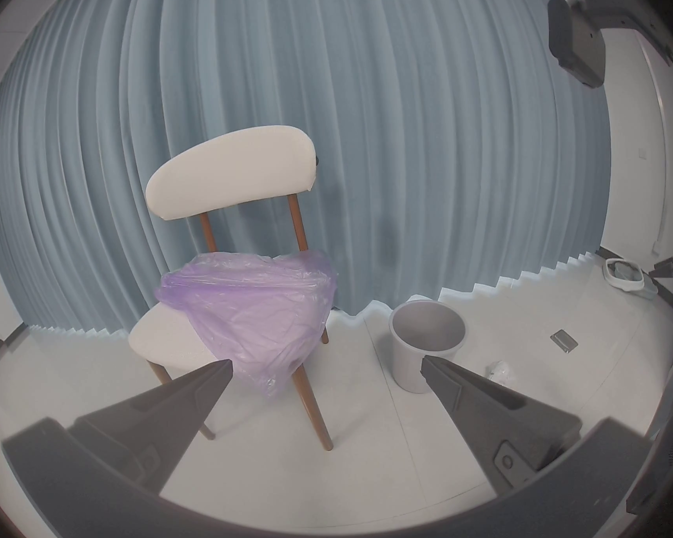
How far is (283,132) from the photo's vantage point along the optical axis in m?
0.410

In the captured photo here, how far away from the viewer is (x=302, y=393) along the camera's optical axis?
33.9 cm

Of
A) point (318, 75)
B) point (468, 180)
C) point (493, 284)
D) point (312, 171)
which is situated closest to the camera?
point (312, 171)

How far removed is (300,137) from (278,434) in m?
0.807

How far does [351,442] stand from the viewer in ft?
1.536

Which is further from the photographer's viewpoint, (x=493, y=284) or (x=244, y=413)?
(x=493, y=284)

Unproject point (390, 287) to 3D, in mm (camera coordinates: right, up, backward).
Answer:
(242, -84, -899)

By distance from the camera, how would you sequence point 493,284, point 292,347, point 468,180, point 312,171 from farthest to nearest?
point 493,284 > point 468,180 > point 312,171 > point 292,347

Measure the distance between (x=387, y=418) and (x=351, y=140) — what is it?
2.976 ft

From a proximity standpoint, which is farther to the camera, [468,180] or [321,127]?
[468,180]

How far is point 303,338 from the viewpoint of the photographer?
0.275 meters

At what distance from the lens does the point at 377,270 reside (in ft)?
2.988

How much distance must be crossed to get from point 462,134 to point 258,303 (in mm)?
966

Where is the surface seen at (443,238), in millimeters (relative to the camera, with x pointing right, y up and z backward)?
(459, 130, -809)

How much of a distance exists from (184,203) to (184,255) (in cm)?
33.4

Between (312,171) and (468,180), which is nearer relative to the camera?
(312,171)

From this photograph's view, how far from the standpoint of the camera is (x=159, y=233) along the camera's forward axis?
2.012 ft

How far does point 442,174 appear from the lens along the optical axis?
27.64 inches

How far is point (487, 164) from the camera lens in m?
0.676

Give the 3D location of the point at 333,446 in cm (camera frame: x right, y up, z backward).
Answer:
(-0.1, -49.4, -45.4)

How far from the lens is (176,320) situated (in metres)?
0.314

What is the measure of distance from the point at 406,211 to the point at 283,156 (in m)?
0.488

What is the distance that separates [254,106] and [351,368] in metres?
1.006
